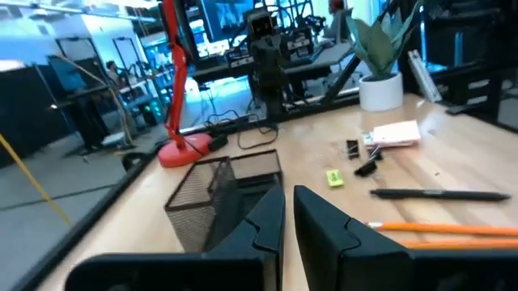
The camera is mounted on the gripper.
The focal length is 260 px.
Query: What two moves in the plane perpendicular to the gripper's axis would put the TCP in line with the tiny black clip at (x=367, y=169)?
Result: It's 15.2 cm right and 11.1 cm down.
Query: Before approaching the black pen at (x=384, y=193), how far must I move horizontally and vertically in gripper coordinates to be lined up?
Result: It's 15.2 cm right and 11.8 cm down in the gripper's frame.
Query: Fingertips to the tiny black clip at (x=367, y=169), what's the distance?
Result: My estimate: 32.9 cm.
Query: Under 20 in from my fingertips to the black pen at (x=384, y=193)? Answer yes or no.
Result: Yes
